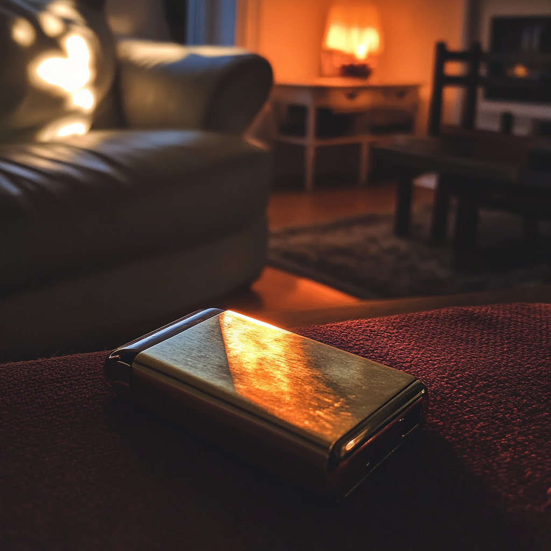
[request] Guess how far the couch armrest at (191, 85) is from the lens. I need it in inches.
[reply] roughly 129.2 inches
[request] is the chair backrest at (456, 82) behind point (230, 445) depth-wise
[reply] yes
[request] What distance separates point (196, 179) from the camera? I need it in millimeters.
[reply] roughly 2961 millimeters
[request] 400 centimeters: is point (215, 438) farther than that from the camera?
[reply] no
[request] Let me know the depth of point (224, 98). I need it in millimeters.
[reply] roughly 3283 millimeters
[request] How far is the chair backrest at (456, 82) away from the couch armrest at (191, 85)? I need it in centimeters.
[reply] roughly 179.0 centimeters
